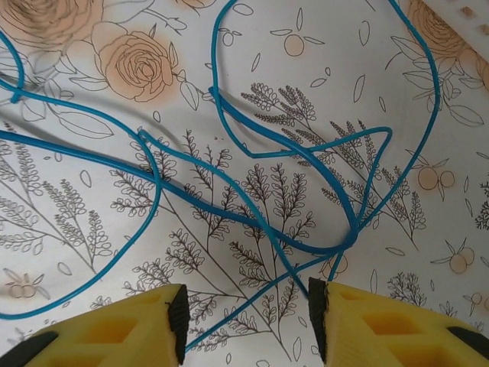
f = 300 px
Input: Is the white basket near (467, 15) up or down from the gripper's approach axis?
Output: up
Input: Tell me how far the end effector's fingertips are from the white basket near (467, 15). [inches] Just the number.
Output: 5
